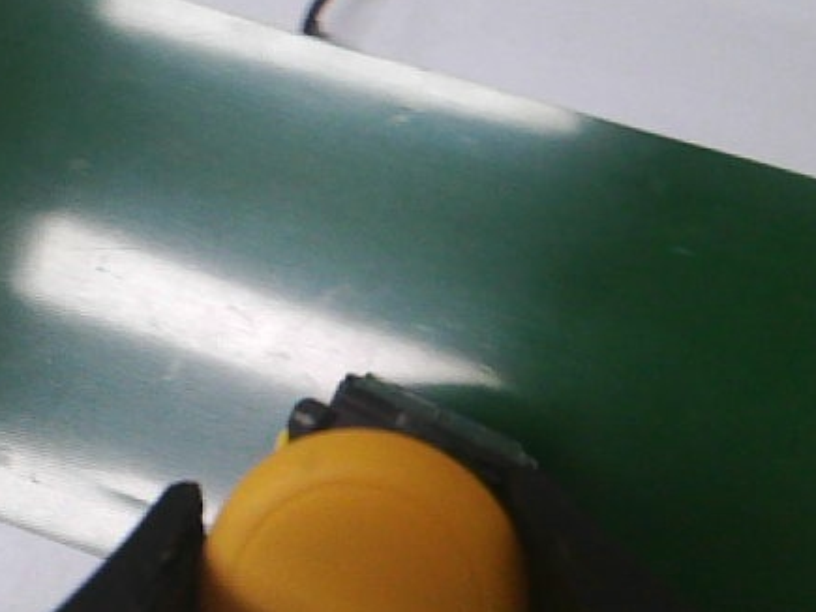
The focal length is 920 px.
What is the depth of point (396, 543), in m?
0.098
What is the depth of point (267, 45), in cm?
25.2
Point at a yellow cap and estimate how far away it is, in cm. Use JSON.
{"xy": [364, 573], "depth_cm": 9.7}
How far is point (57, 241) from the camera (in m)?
0.253
